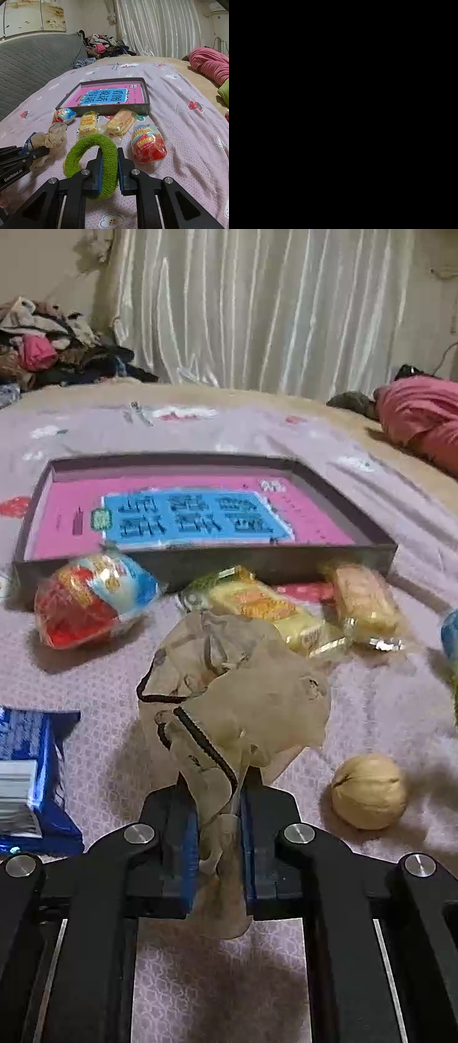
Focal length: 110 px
Estimate the distance from the camera to the bedspread seen at (191, 141).
(A) 50.9 cm
(B) 25.5 cm
(C) 36.0 cm
(D) 18.0 cm
(D)
Estimate the distance from the camera to the surface at (156, 77).
(A) 28.8 cm
(B) 49.9 cm
(B)
Estimate the distance from the camera to the surface at (25, 119).
(A) 35.6 cm
(B) 4.3 cm
(C) 8.7 cm
(D) 17.6 cm
(A)
Estimate the distance from the camera to the surface at (127, 150).
(A) 18.9 cm
(B) 28.2 cm
(A)
